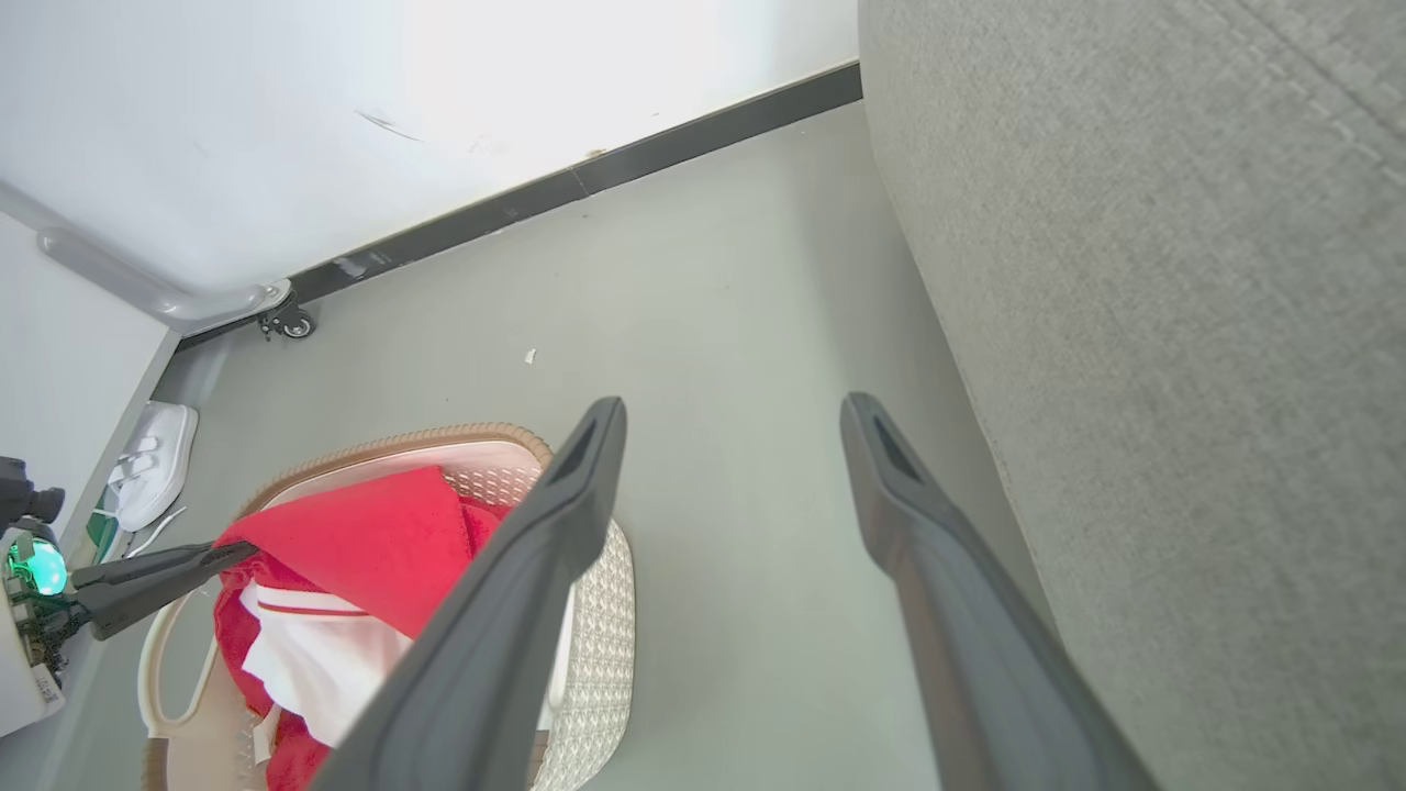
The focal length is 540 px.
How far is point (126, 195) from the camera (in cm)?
59.6
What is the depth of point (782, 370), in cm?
47.2
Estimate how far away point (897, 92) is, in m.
0.27
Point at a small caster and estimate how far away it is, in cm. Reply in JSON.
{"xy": [291, 327], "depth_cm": 71.0}
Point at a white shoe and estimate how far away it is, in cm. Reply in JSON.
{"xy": [148, 461], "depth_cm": 64.3}
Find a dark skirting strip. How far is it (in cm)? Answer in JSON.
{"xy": [615, 171], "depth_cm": 65.3}
